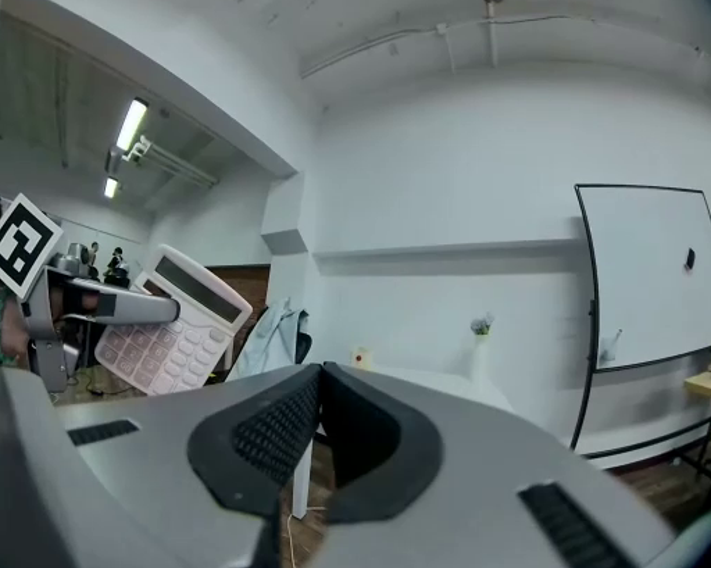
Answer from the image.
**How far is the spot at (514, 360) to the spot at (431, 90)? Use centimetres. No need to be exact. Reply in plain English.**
Best guess: 210 cm.

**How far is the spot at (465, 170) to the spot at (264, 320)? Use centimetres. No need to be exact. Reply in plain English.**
Best guess: 156 cm.

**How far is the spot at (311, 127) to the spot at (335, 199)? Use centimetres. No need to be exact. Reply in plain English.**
Best guess: 90 cm.

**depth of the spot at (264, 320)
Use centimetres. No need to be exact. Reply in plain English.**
115 cm from the camera.

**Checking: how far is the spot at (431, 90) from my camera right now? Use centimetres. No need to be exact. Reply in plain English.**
Around 134 cm.

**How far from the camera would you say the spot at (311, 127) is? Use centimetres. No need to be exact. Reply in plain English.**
Depth: 168 cm.

